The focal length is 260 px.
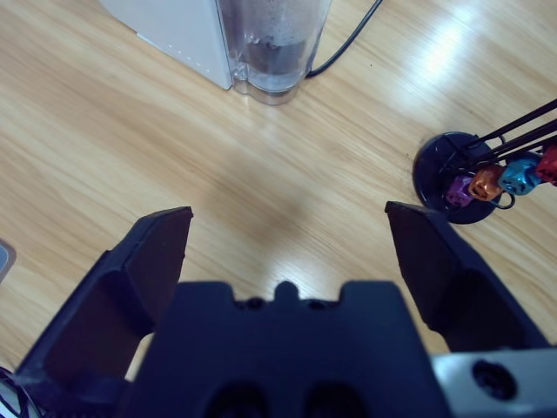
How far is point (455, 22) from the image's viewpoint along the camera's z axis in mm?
332

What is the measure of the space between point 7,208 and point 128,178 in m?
0.131

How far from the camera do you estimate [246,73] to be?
0.257m

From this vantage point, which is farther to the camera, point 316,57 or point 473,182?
point 316,57

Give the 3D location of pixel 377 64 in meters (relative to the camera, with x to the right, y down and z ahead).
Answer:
(0.113, -0.193, 0.317)

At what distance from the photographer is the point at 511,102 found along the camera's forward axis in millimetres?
328

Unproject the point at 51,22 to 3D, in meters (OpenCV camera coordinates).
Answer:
(-0.275, -0.234, 0.287)

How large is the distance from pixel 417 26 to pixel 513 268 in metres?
0.326

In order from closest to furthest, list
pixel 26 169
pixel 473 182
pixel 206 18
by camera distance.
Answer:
pixel 206 18 < pixel 473 182 < pixel 26 169

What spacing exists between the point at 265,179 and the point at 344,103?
0.133 metres

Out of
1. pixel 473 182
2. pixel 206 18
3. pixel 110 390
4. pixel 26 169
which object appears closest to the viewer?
pixel 110 390

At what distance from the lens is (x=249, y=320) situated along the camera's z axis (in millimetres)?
51

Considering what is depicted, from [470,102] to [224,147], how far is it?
31.2 centimetres

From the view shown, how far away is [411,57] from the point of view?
32.2cm

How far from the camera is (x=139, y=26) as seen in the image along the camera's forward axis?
27.7 centimetres

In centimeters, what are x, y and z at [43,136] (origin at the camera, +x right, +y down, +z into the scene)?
(-26.4, -9.2, 27.5)

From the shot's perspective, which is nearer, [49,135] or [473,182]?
[473,182]

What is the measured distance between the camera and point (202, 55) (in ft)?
0.844

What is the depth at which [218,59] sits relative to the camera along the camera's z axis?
0.815 ft

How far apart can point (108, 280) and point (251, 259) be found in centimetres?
21.2

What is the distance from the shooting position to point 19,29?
0.283 metres

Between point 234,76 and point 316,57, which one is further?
point 316,57

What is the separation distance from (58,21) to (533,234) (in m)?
0.629
